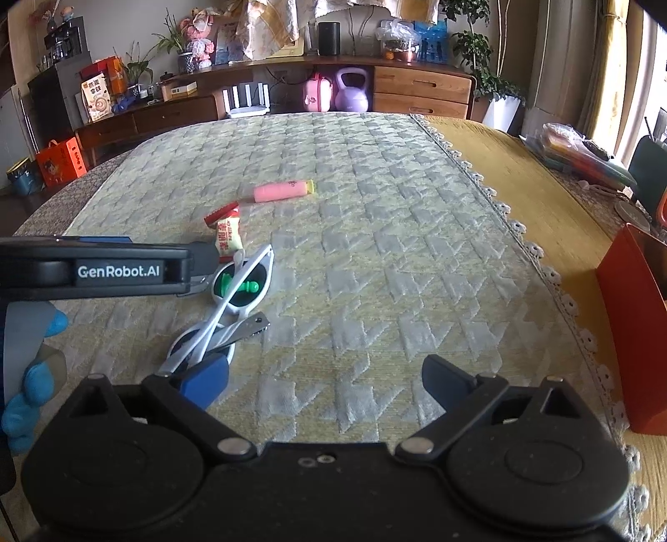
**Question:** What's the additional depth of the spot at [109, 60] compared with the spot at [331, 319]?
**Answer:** Approximately 42.8 inches.

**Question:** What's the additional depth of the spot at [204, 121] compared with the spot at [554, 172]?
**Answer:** Approximately 42.2 inches.

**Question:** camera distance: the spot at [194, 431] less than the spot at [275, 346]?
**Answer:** Yes.

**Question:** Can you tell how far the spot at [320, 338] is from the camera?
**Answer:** Depth: 7.5 inches.

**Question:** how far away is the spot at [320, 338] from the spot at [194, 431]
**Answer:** Roughly 5.3 inches.

